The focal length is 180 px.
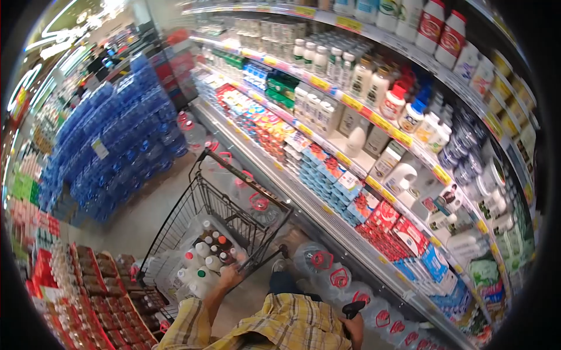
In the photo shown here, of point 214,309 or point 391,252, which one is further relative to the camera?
point 391,252

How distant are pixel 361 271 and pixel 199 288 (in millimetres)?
1042

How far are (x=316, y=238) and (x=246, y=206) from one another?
1.778 ft

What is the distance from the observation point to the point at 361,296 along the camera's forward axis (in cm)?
79.3

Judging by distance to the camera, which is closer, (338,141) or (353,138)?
(353,138)

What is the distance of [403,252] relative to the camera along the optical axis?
2.318 ft

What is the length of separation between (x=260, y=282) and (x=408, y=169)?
120.6 cm

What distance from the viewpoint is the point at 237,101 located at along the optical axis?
1214 mm

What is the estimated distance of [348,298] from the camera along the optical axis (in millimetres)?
824

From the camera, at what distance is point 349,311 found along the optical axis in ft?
1.429

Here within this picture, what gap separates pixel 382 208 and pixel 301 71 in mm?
764

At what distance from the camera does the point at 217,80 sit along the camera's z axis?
1.266 metres

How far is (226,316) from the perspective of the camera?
0.849 metres

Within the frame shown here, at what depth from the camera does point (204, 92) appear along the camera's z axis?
145.7cm

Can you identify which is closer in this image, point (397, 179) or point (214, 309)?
point (214, 309)

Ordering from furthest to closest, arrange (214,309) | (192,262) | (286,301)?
1. (192,262)
2. (286,301)
3. (214,309)

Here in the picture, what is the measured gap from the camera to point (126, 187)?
1.439 meters

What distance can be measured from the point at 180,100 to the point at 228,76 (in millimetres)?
972

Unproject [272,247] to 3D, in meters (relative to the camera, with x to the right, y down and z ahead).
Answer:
(-0.015, 0.621, 1.341)

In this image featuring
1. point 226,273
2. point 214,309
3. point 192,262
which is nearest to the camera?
point 214,309

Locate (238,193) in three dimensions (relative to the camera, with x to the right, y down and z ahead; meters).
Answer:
(-0.242, 0.161, 1.190)

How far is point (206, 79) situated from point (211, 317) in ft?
4.961

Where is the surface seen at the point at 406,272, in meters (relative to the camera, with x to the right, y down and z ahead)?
(0.830, 0.646, 0.758)
